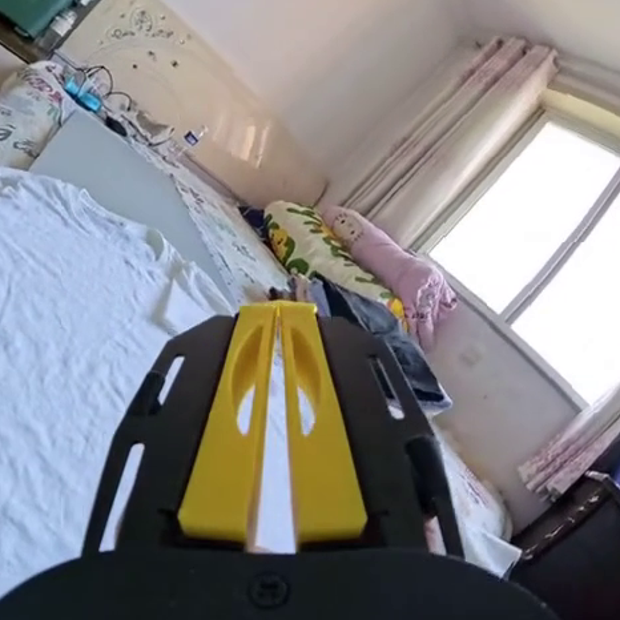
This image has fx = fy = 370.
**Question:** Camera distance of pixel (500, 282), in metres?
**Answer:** 2.397 metres

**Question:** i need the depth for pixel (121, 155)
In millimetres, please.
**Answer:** 1142 millimetres

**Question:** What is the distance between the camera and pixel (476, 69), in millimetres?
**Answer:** 2608 millimetres

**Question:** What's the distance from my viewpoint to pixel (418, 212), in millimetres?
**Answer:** 2581 millimetres

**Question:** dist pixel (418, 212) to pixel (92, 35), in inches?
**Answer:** 95.1 inches

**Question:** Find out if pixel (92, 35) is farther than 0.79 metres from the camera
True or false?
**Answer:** true

